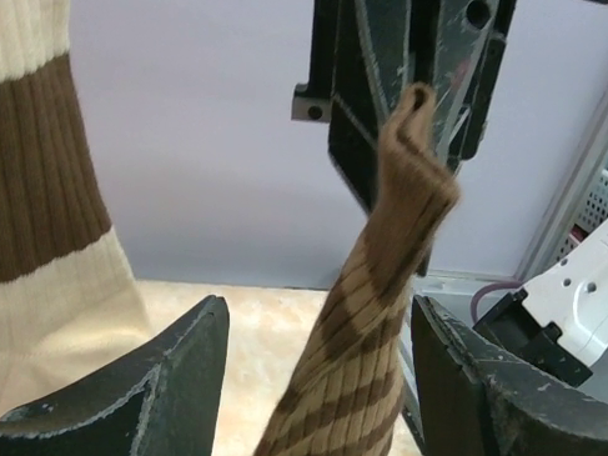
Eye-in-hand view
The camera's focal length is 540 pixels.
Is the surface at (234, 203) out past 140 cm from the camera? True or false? false
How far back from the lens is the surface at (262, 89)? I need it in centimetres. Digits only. 60.3
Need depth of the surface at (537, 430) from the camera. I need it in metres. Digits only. 0.061
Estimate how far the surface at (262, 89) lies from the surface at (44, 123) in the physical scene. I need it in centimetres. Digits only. 45.6
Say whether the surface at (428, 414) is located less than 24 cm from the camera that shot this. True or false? true
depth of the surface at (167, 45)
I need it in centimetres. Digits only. 55.8
